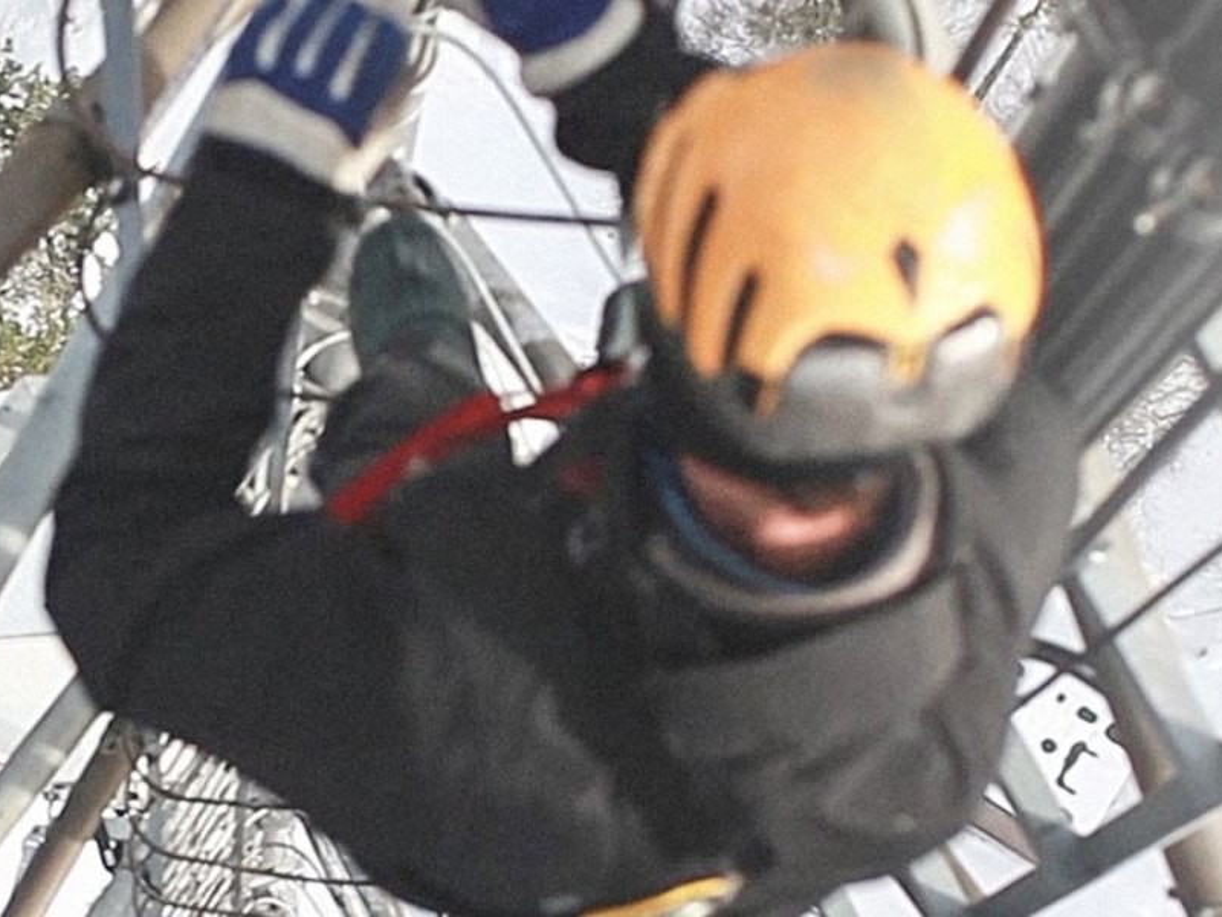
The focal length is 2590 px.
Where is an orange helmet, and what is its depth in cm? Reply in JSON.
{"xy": [833, 259], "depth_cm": 162.4}
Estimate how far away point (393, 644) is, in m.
1.995
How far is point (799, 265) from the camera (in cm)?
163.0
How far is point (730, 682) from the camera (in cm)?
179.0
